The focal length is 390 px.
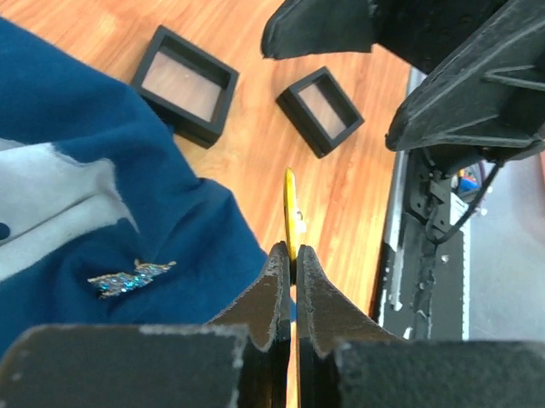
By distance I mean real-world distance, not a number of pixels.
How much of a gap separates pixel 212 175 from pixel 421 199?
0.247 meters

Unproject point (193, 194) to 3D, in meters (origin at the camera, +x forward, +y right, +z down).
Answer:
(0.187, -0.037, -0.004)

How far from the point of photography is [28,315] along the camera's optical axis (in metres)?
0.189

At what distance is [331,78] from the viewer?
0.386m

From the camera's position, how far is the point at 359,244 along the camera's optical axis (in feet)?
1.188

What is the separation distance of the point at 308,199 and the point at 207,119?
0.109m

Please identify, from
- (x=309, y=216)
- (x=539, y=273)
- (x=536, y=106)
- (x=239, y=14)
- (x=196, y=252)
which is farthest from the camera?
(x=539, y=273)

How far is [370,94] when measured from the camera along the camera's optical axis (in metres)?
0.452

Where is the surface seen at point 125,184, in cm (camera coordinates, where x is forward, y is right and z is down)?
(17.7, -6.5, -0.9)

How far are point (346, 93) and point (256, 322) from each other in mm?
350

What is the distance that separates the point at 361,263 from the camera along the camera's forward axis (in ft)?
1.168

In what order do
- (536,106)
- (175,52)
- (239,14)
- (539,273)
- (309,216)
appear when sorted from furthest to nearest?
(539,273)
(239,14)
(309,216)
(175,52)
(536,106)

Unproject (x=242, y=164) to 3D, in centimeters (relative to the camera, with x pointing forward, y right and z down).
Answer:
(31.9, -2.4, -3.2)

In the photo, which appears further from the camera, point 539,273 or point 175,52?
point 539,273

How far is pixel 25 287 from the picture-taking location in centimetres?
19.0

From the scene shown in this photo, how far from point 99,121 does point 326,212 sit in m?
0.220

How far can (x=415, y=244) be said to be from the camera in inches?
16.09

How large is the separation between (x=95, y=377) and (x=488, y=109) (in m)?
0.151

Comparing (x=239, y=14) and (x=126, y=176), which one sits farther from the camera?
(x=239, y=14)

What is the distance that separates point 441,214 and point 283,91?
0.229 m

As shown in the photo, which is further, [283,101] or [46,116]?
[283,101]

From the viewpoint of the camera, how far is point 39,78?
16.9cm

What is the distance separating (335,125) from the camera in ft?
1.288
